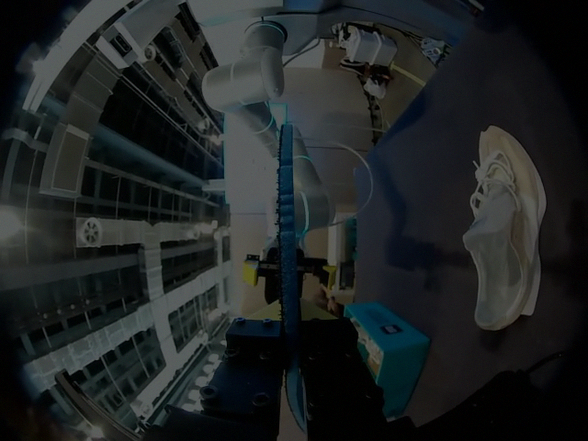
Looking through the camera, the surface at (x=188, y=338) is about 5.1 m away.
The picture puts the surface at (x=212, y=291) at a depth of 6.7 m.
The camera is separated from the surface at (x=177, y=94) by 3.9 m.
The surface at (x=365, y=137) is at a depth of 2.2 m.
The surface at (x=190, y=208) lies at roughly 6.0 m from the camera.
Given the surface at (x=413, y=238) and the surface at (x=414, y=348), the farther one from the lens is the surface at (x=413, y=238).
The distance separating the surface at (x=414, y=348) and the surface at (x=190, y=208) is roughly 6.9 m.
